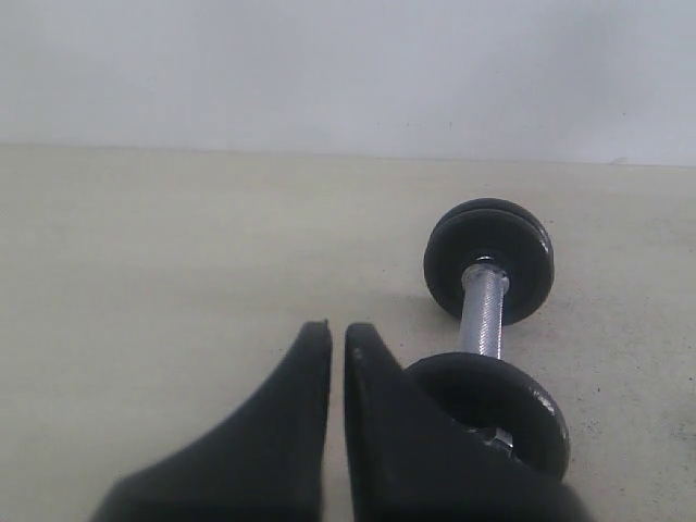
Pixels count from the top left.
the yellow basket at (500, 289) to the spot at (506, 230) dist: no yellow basket in view
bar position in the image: (486, 315)
